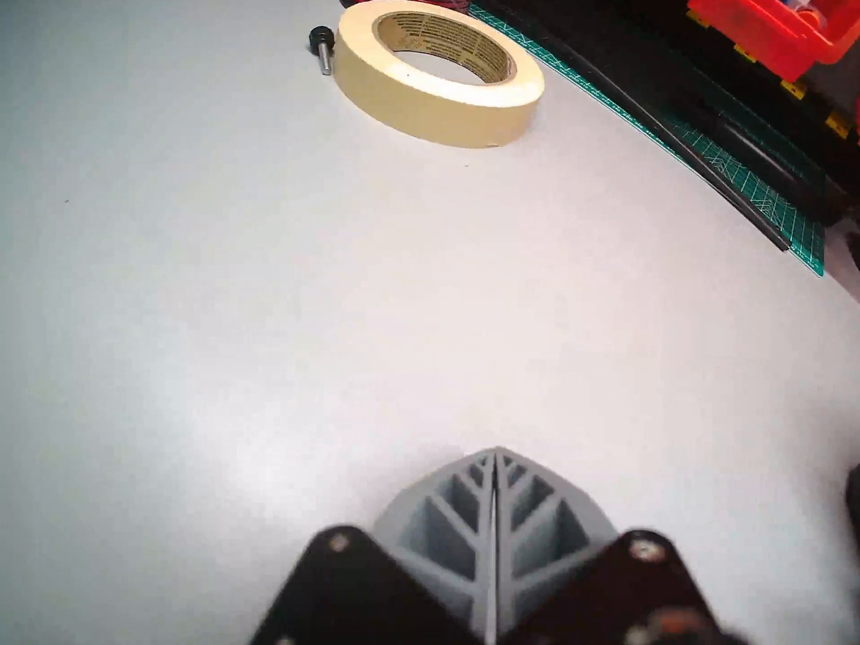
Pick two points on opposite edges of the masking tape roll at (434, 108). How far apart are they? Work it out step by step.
Real size ≈ 10.5 cm
Edge pixels: (335, 40), (534, 107)
Size in pixels = √((534 - 335)² + (107 - 40)²) = 210 px
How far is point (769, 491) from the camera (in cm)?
16.9
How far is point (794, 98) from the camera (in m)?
0.414
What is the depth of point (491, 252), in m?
0.185
